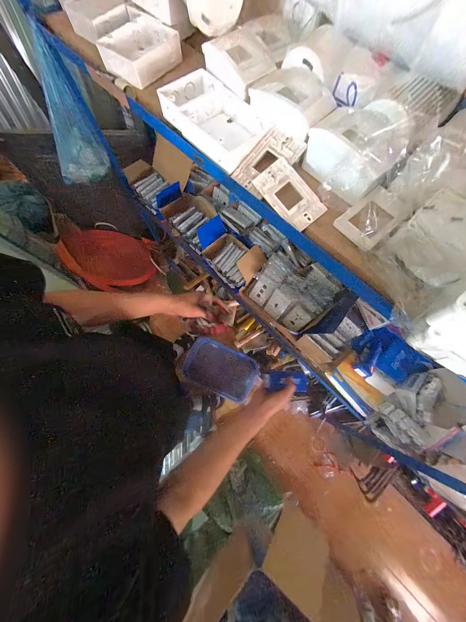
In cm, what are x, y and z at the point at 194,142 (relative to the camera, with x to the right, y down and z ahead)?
(-7.1, -31.1, 38.5)

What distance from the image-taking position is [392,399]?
68.2cm

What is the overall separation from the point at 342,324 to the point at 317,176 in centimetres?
55.1

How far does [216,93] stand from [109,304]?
0.46 metres

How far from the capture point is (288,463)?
1.31 meters

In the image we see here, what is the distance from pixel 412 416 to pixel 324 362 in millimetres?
286

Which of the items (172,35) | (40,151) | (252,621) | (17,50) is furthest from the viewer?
(40,151)

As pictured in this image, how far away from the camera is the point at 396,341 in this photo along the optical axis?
730mm

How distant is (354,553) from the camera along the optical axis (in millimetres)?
1187

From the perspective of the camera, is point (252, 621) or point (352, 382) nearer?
point (252, 621)

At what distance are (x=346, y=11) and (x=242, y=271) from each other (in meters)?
0.59

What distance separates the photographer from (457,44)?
24.1 cm

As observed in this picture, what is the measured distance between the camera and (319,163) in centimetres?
34.3

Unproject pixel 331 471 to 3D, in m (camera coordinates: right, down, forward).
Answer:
(0.605, 0.984, 1.279)

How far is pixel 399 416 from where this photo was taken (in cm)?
66.0

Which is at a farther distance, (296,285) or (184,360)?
(184,360)

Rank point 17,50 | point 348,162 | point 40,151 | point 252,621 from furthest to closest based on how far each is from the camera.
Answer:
1. point 40,151
2. point 17,50
3. point 252,621
4. point 348,162

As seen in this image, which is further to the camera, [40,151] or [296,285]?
[40,151]

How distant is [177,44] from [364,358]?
955 millimetres

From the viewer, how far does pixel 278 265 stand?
0.77m

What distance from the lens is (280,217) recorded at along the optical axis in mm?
338

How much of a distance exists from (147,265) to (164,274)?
123mm

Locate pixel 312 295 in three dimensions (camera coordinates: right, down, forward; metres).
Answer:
(0.287, -0.055, 0.748)
